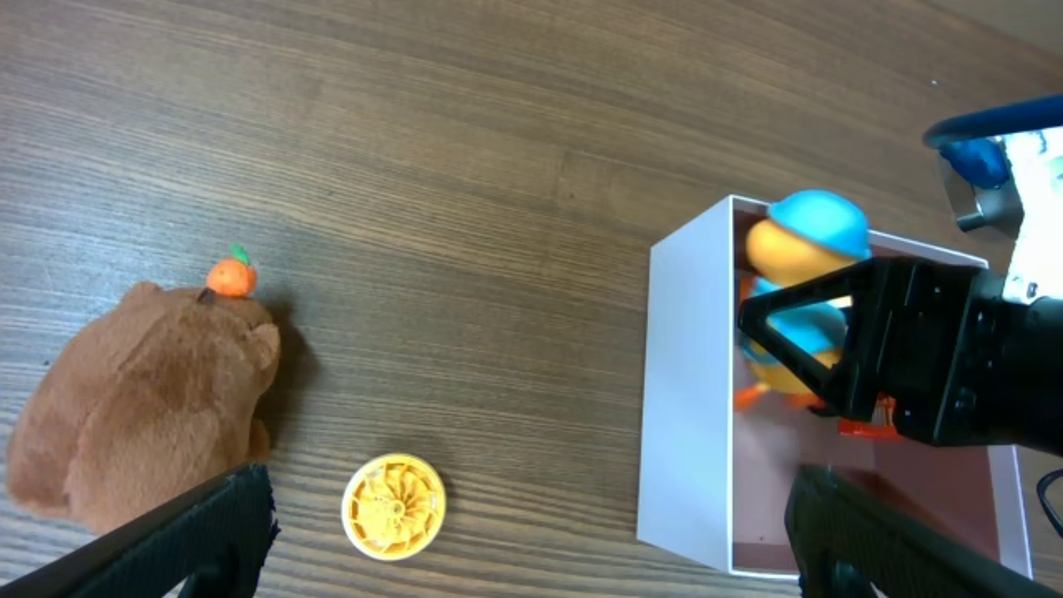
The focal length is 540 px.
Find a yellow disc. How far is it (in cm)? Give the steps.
Location: (392, 509)
Opposite edges: (392, 454), (392, 558)
Size in pixels = 558 - 454 = 104 px
Physical size ≈ 5.0 cm
Distance from the camera = focal length · physical size / size in pixels = 540 · 5.0 / 104 = 26.0 cm
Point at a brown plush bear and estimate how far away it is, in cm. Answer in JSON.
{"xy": [135, 426], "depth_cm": 19.9}
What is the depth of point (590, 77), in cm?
39.9
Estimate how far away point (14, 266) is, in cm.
27.1
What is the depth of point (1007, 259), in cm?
47.8
